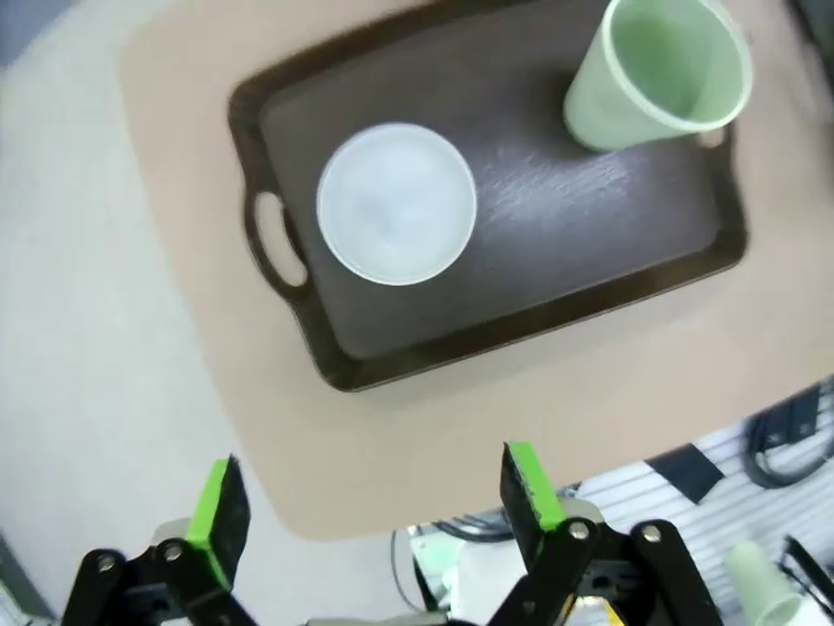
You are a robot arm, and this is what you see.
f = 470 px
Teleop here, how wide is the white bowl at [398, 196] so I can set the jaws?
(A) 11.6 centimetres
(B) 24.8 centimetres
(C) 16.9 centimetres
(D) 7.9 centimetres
A
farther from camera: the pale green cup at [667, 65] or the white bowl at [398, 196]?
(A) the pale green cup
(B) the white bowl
B
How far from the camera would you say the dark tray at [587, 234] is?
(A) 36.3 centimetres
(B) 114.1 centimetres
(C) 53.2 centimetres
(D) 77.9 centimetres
A
